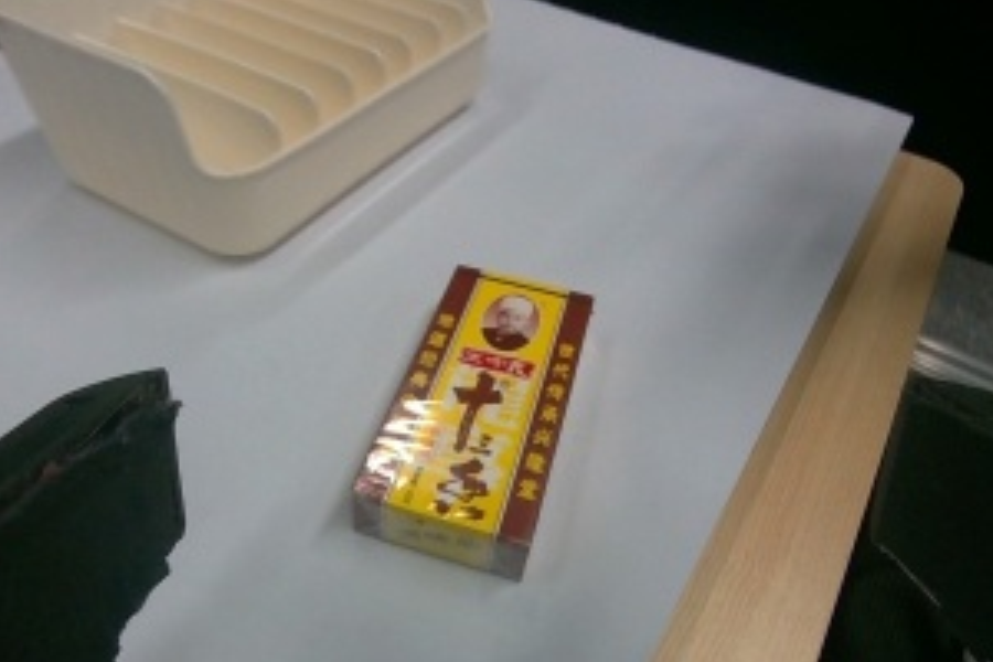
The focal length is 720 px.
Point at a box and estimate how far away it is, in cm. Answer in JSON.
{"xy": [458, 465], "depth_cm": 23.2}
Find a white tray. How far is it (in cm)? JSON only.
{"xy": [233, 91], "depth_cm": 33.1}
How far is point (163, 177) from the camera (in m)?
0.30
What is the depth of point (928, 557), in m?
0.08
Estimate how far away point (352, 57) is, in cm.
35.8
